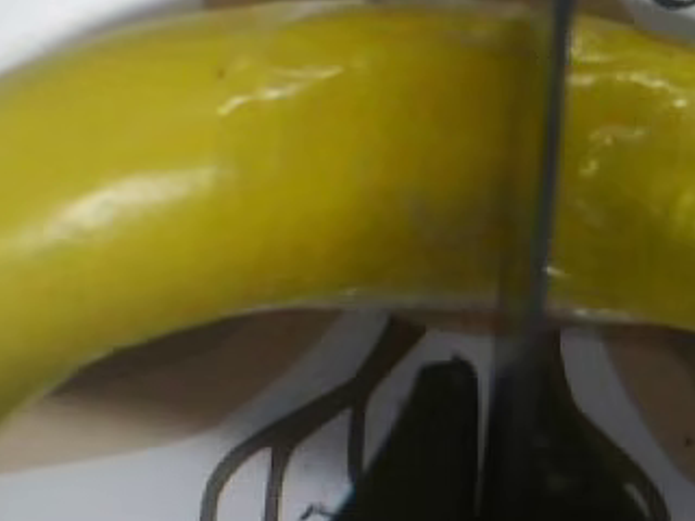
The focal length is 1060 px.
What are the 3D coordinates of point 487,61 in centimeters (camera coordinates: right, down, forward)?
(1.4, -2.0, 10.8)

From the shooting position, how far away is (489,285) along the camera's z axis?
0.379 ft

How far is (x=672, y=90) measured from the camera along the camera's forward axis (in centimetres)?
10.9

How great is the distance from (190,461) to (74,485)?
0.049 feet

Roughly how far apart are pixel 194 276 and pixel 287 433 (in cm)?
4.6

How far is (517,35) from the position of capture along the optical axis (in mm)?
110

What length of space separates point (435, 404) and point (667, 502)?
2.35 inches

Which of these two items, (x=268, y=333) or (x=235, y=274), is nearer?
(x=235, y=274)

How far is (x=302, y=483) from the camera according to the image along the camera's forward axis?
5.82 inches

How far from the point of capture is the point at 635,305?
4.49 inches

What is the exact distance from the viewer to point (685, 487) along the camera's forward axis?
0.15 m

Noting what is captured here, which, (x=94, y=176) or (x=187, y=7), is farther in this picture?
(x=187, y=7)

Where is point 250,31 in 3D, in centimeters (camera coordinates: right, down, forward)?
(-1.0, -2.3, 10.8)

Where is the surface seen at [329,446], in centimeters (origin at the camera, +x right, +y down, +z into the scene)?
(-0.2, 2.5, 14.6)

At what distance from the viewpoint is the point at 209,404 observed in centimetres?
14.4

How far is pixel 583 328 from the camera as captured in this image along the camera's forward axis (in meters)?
0.14

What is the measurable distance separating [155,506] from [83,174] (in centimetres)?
6.1

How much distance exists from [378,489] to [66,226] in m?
0.04

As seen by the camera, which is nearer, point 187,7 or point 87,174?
point 87,174

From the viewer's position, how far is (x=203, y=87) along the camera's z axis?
10.4 centimetres

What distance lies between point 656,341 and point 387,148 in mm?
57
